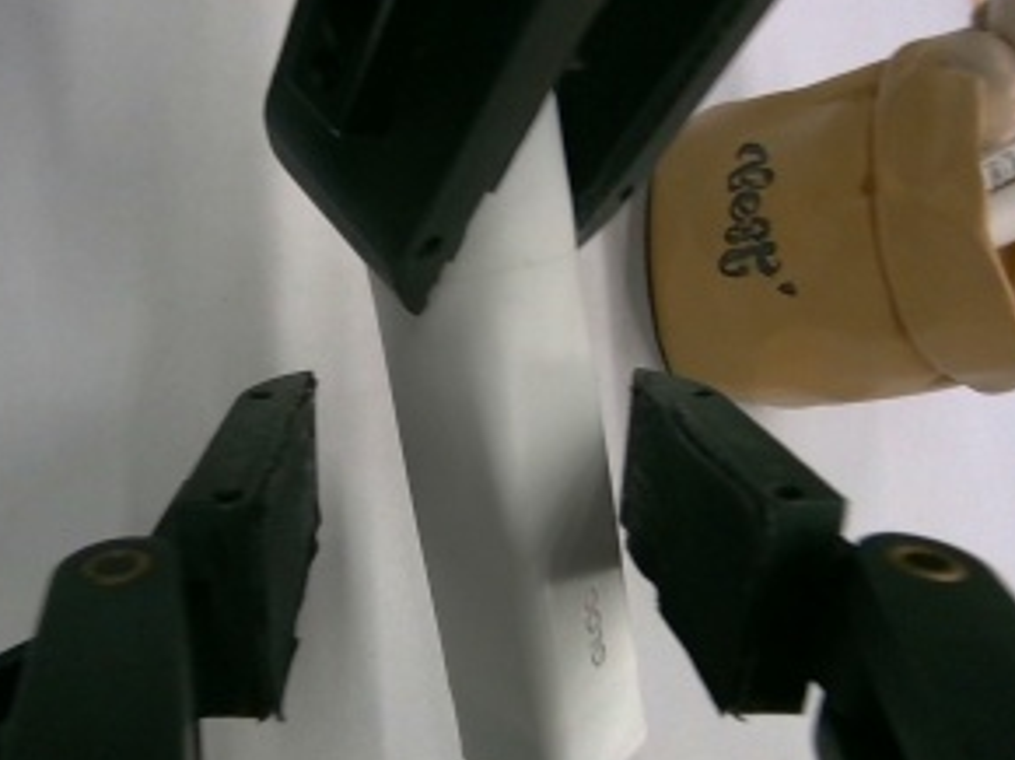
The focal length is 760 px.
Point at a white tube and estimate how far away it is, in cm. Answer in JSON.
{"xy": [488, 355], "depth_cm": 7.9}
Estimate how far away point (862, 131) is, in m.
0.16
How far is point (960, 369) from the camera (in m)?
0.15
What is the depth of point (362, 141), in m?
0.07
